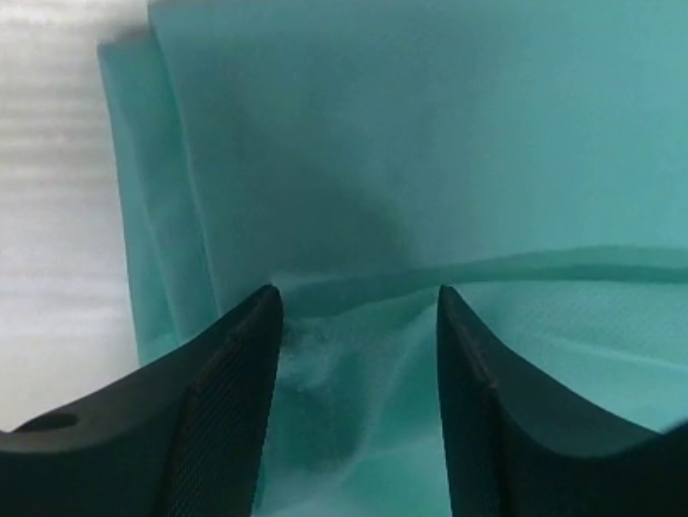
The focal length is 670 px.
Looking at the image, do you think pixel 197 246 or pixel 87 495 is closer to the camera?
pixel 87 495

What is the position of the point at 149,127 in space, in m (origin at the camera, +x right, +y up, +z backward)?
(-0.039, 0.026, -0.135)

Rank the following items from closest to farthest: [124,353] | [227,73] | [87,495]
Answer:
[87,495] < [227,73] < [124,353]

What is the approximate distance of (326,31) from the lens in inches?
5.19

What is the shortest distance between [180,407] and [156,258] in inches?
2.77

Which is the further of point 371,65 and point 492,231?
point 492,231

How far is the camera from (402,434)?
181 millimetres

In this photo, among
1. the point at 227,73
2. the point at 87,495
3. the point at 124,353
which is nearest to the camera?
the point at 87,495

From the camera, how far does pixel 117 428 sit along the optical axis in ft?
0.239

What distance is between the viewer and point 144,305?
0.153 meters

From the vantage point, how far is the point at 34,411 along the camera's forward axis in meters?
0.161

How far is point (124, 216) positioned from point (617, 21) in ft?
0.377

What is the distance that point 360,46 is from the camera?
13.4 centimetres

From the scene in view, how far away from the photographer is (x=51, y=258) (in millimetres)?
144

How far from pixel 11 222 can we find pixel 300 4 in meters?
0.074

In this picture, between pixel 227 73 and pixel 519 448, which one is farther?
pixel 227 73

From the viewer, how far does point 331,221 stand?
154 millimetres

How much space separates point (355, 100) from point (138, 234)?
0.055 metres

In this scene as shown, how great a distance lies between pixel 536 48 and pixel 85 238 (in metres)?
0.105

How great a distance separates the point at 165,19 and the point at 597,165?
0.339 ft

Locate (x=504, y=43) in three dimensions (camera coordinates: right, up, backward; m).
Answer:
(0.034, 0.046, -0.139)

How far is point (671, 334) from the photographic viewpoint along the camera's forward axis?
7.20 inches

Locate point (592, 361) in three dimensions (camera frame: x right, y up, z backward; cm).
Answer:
(6.9, -2.9, -18.2)
